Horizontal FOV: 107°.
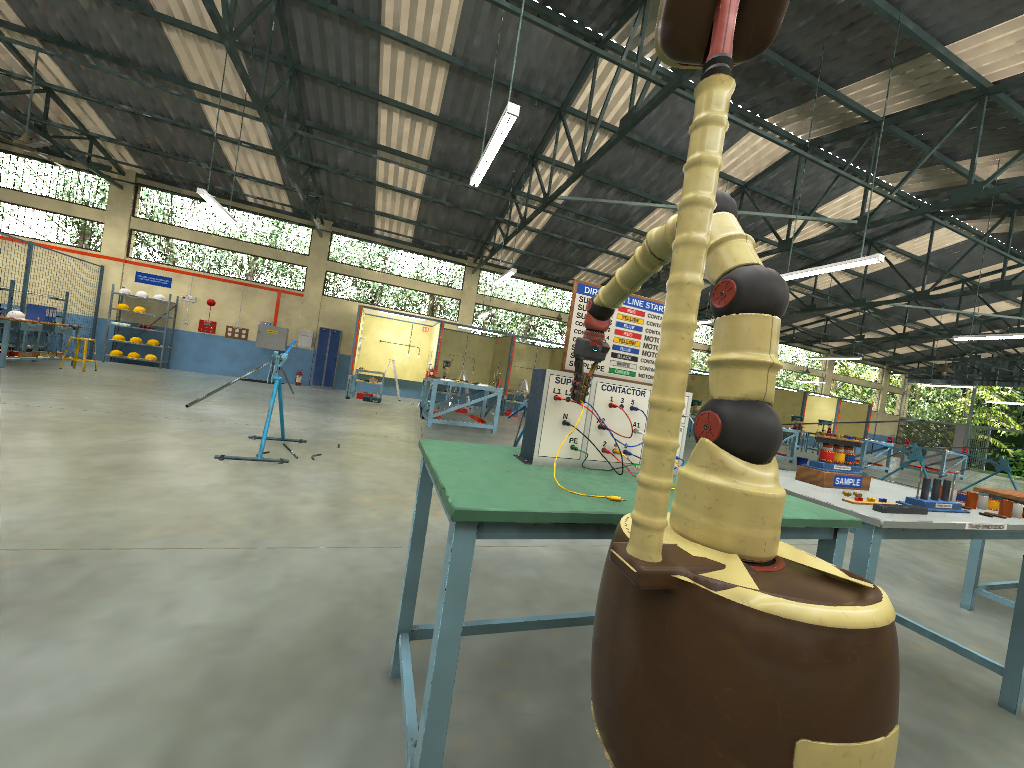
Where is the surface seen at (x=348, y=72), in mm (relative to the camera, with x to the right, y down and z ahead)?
(-2955, -5629, 6853)

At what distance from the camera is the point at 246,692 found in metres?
1.226

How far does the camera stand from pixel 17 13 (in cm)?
624.9

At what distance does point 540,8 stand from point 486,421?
6.795 m

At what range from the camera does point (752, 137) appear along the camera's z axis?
7.548m

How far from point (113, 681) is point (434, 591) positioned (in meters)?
1.140

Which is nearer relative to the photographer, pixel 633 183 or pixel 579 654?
pixel 579 654

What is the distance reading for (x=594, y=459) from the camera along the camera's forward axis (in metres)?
1.328

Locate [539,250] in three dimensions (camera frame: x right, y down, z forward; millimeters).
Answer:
(882, -4284, 12169)

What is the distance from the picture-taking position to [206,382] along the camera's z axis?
8724mm

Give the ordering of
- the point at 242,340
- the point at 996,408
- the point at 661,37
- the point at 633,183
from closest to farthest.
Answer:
the point at 661,37, the point at 633,183, the point at 242,340, the point at 996,408

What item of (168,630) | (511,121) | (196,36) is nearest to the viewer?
(168,630)

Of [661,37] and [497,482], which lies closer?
[661,37]

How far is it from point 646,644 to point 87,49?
1170.2cm

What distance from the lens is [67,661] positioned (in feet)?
4.068

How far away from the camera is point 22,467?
266.9cm

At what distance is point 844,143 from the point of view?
7.332 meters

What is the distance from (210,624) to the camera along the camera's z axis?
4.886ft

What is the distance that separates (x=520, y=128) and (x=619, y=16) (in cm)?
273.4

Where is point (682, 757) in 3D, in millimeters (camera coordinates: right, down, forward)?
(205, 450, 457)

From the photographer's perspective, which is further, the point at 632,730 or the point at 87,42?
the point at 87,42

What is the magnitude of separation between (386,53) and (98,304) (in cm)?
977.8

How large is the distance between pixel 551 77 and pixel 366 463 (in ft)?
23.311
